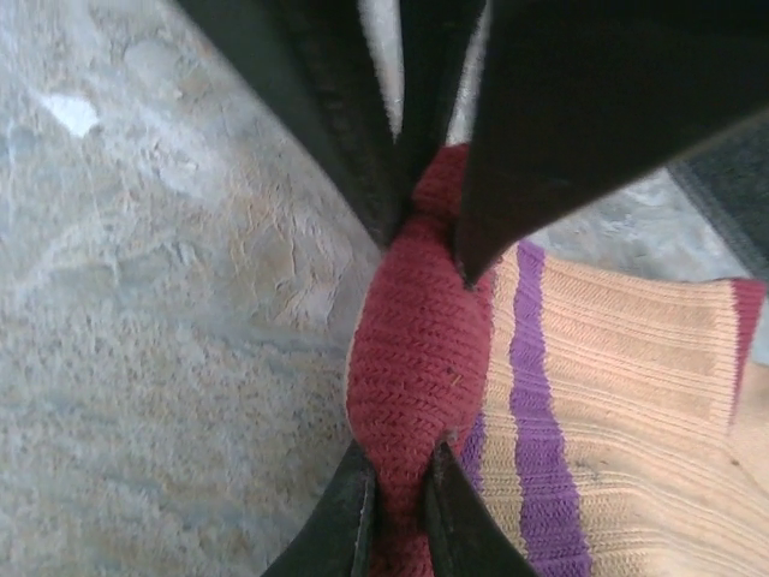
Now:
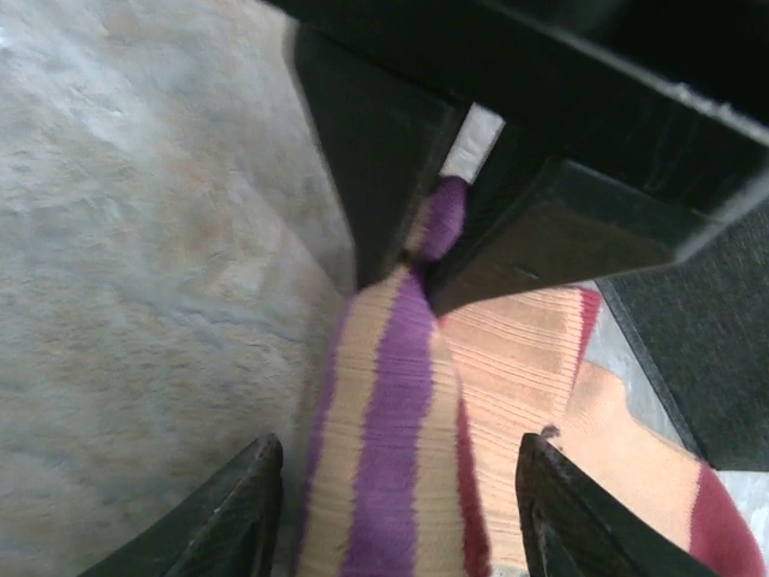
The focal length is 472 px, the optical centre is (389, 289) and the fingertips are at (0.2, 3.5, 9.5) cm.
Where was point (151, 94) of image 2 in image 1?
[221, 141]
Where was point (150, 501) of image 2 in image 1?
[224, 527]
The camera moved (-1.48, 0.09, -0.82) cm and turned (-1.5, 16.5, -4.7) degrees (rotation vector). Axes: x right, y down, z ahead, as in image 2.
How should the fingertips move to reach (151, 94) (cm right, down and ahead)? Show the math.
Match in image 1: (221, 141)
Lens distortion: small
With the camera's turn undone = (221, 141) rotated by (1.5, -16.5, 4.7) degrees = (59, 80)
Shift in x = 59 - 151 = -92 px
Pixels from centre = 59 - 389 = -330 px
Depth = (focal length * move right - pixels from centre * move ahead) / shift = (472 * (-1.48) - (-330) * (-0.82)) / (-92) = (-698.56 - 270.6) / (-92) = -969.16 / (-92) = 10.5 cm
Right of the camera = (x - centre x) * depth / focal length = (151 - 389) * 10.5 / 472 = -5.3 cm
Down from the camera = (y - centre y) * depth / focal length = (94 - 289) * 10.5 / 472 = -4.3 cm
From the fingertips = (right, down, depth) - fingertips = (-5.3, -4.3, 10.5) - (0.2, 3.5, 9.5) = (-5.5, -7.8, 1.0) cm
Between the fingers? no
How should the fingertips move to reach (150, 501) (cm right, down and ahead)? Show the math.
Match in image 1: (224, 527)
Lens distortion: small
With the camera's turn undone = (224, 527) rotated by (1.5, -16.5, 4.7) degrees = (30, 528)
Shift in x = 30 - 150 = -120 px
Pixels from centre = 30 - 389 = -359 px
Depth = (focal length * move right - pixels from centre * move ahead) / shift = (472 * (-1.48) - (-359) * (-0.82)) / (-120) = (-698.56 - 294.38) / (-120) = -992.94 / (-120) = 8.3 cm
Right of the camera = (x - centre x) * depth / focal length = (150 - 389) * 8.3 / 472 = -4.2 cm
Down from the camera = (y - centre y) * depth / focal length = (501 - 289) * 8.3 / 472 = 3.7 cm
From the fingertips = (right, down, depth) - fingertips = (-4.2, 3.7, 8.3) - (0.2, 3.5, 9.5) = (-4.4, 0.2, -1.2) cm
Between the fingers? maybe
